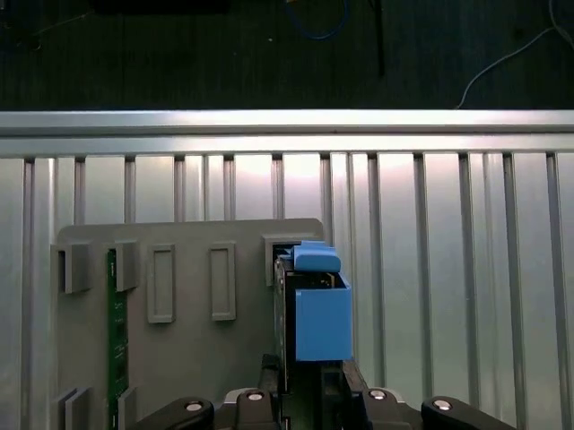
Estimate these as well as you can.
<question>Report the depth value at the green circuit strip @ (112, 332). Reply in plain English.</question>
<answer>24.9cm or so.</answer>
<question>Report the depth value at the point at (138, 102). Reply in plain English.</question>
<answer>107.1cm or so.</answer>
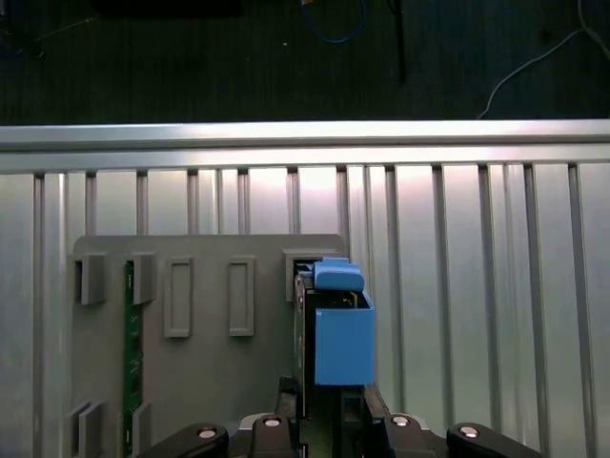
<question>Report the depth value at the disk @ (342, 338). Reply in plain English.</question>
<answer>11.8cm or so.</answer>
<question>Report the depth value at the point at (2, 340). Reply in plain English.</question>
<answer>28.1cm or so.</answer>
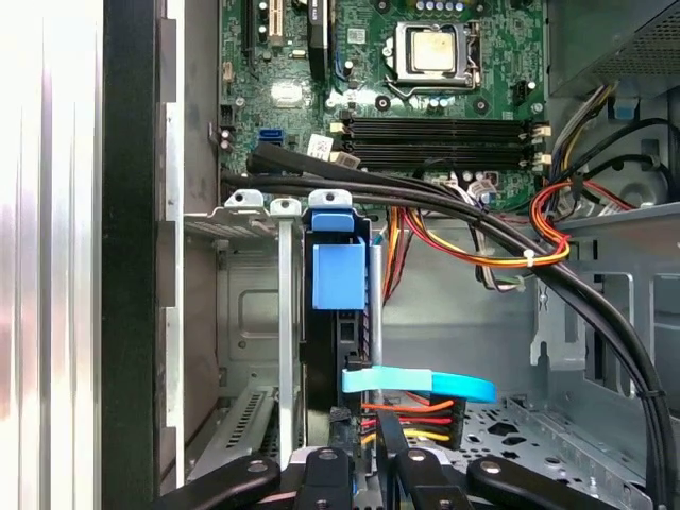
<question>Report the depth value at the point at (135, 113). Reply in plain English.</question>
<answer>14.8cm or so.</answer>
<question>Report the depth value at the disk @ (338, 319). Reply in plain English.</question>
<answer>17.1cm or so.</answer>
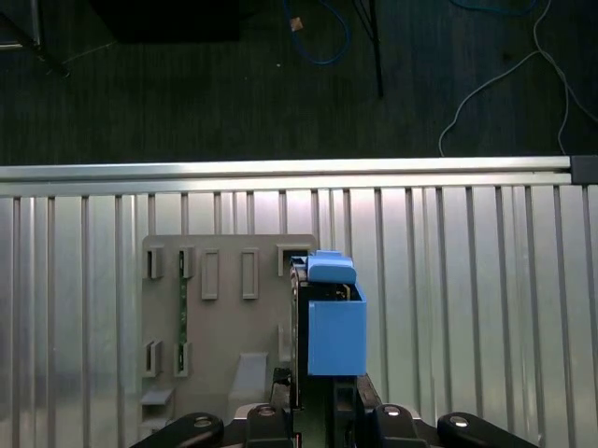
<question>Report the depth value at the grey holder plate @ (223, 316). Reply in plain English.</question>
<answer>43.3cm or so.</answer>
<question>Report the depth value at the disk @ (331, 328). Reply in plain English.</question>
<answer>11.9cm or so.</answer>
